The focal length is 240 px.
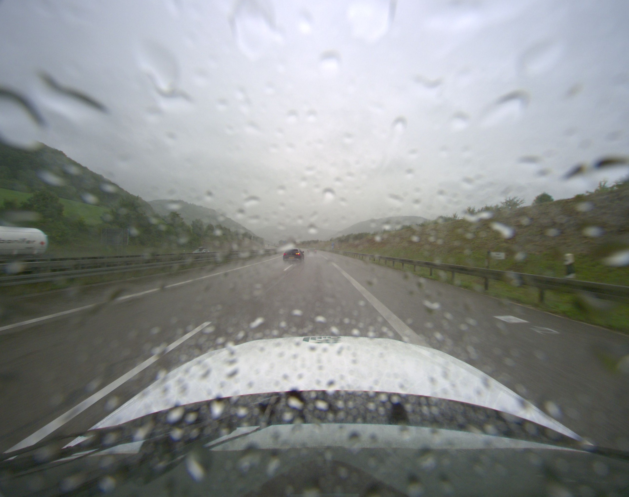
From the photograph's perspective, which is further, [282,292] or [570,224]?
[570,224]

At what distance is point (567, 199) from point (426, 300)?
16.2 m

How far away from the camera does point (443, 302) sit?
624 cm

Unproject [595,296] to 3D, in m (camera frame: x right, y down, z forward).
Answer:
(5.62, 0.99, 4.78)

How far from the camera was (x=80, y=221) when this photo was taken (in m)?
37.6

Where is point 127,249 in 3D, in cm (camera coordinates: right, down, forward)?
(-3378, 48, 4157)

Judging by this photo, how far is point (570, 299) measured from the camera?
296 inches

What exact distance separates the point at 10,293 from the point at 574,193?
90.7ft

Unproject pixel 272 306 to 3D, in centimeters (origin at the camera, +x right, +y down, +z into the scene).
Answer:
(-122, 155, 620)

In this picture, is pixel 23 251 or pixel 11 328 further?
pixel 23 251

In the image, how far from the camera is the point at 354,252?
5365 centimetres

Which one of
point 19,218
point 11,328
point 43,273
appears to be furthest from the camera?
point 19,218

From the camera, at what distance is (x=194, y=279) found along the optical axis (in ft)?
40.2

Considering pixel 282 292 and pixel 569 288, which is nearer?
pixel 569 288

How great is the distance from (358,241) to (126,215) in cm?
5589

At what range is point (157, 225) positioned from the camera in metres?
52.0

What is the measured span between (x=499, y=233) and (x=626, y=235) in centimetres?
714

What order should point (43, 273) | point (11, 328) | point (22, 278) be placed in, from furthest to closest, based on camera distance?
1. point (43, 273)
2. point (22, 278)
3. point (11, 328)

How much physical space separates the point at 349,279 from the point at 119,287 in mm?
11683

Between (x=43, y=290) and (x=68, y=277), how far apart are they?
88 cm

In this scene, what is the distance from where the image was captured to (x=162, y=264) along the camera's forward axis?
50.4 ft

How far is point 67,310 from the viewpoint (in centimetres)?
615

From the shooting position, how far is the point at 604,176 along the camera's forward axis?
17.4 metres
